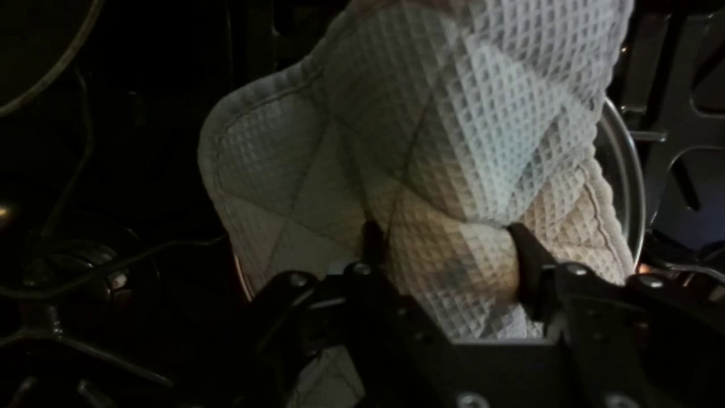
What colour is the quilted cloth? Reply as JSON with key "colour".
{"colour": "white"}
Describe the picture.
A dark gripper pinches a pale quilted potholder over a round metal item on a dimly lit stovetop with black grates.
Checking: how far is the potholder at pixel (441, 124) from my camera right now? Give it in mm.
126 millimetres
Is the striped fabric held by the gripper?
The fabric in the gripper isn't striped; it has a waffle texture with quilted stitching.
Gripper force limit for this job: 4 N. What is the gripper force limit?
4 N
